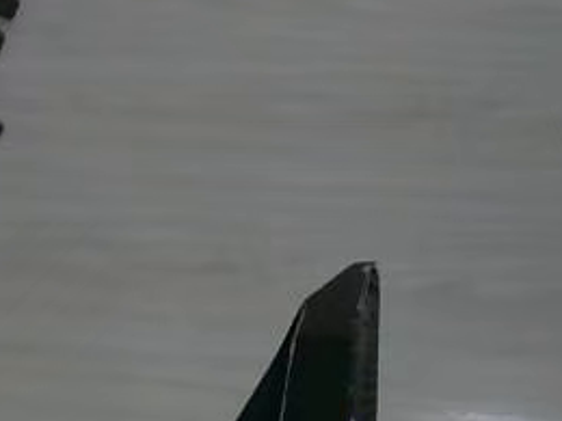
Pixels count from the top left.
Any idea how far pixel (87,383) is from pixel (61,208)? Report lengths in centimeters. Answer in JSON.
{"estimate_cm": 18.2}
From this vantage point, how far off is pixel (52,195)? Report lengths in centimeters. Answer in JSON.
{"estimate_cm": 93.0}
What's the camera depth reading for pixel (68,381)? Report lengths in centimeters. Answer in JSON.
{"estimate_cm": 84.7}
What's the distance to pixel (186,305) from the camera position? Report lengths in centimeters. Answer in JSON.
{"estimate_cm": 84.3}
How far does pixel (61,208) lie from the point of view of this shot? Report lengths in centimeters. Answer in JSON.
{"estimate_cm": 92.0}
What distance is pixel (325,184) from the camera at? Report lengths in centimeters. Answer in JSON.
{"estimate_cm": 86.7}
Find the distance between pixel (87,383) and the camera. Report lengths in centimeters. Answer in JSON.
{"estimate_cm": 84.1}
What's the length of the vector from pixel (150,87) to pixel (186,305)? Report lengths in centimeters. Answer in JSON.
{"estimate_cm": 25.8}
